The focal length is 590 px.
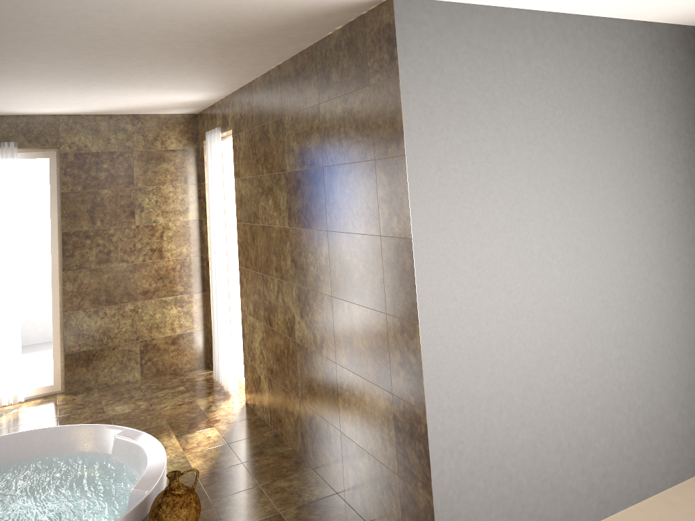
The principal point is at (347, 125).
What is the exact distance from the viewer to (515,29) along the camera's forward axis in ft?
9.61

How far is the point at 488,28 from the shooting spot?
2850 millimetres

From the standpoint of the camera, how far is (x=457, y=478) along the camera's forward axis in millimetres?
2470

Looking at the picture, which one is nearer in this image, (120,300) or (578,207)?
(578,207)

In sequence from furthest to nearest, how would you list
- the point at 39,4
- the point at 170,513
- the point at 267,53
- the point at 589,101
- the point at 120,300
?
the point at 120,300, the point at 267,53, the point at 589,101, the point at 170,513, the point at 39,4

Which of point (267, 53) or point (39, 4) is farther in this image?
point (267, 53)

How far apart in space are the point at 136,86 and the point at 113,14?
1.80 metres

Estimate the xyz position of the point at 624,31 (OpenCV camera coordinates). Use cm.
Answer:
(156, -53, 331)

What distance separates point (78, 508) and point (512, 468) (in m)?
2.26

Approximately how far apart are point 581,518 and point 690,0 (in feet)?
8.51

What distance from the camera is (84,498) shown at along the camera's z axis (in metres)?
3.19

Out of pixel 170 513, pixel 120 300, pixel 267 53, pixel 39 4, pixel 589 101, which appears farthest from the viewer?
pixel 120 300

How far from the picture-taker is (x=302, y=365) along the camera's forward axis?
11.9 ft

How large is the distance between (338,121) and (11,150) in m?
3.57

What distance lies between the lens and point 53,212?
5385mm

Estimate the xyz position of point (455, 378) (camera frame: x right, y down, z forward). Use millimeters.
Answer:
(466, 1089, 2527)

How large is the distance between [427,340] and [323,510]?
51.8 inches

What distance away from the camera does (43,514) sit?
3055 mm

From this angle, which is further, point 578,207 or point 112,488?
point 112,488

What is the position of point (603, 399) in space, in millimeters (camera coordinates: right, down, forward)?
(1268, 1354, 2903)

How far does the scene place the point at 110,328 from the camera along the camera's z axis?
5389mm

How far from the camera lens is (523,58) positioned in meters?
2.93

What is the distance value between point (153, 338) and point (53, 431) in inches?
65.8
